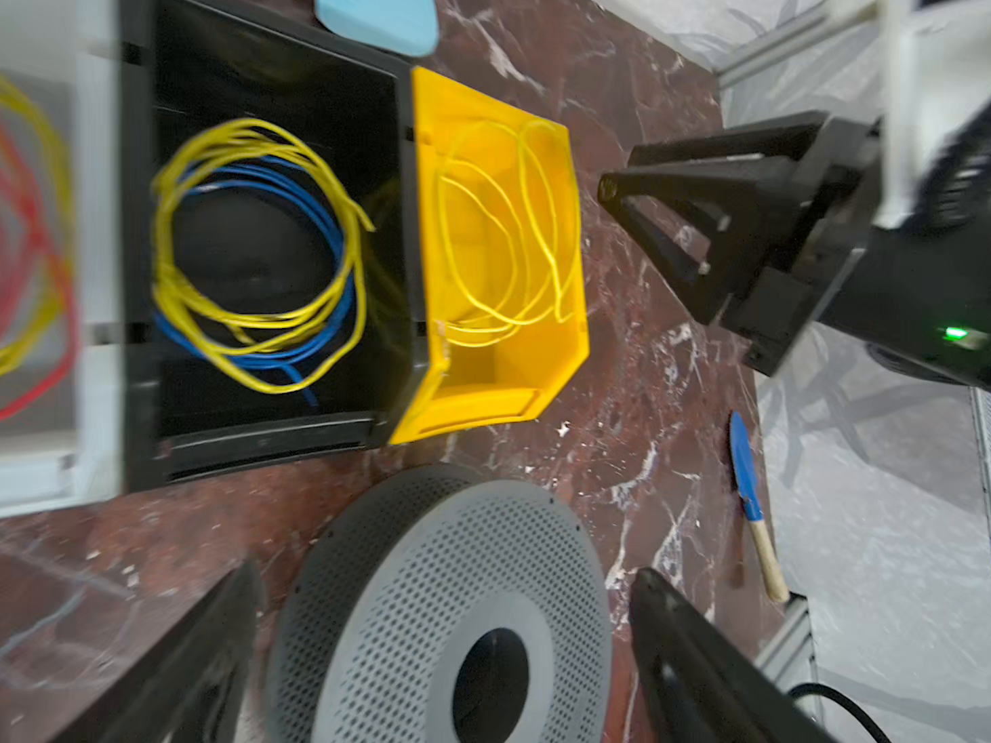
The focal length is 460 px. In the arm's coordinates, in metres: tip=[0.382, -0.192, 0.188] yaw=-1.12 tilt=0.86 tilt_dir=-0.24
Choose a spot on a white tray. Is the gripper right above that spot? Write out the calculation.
White tray: at (89, 211)
Spot straight below the gripper: (233, 488)
Offset right in the picture ~ -0.066 m
Offset up in the picture ~ 0.095 m
Picture right, in the arm's axes = (cos(yaw), sin(yaw)) = (cos(-1.12), sin(-1.12)) = (0.436, -0.900)
Picture up, in the arm's axes = (-sin(yaw), cos(yaw)) = (0.900, 0.436)
Move = offset right * picture right + offset up * picture up = -0.066 * (0.436, -0.900) + 0.095 * (0.900, 0.436) = (0.057, 0.101) m
Goal = tip + move = (0.382, -0.192) + (0.057, 0.101) = (0.439, -0.091) m
Length of the move = sqrt(0.057**2 + 0.101**2) = 0.116 m
Lined up (within 0.02 m)? 0.116 >= 0.02, so no
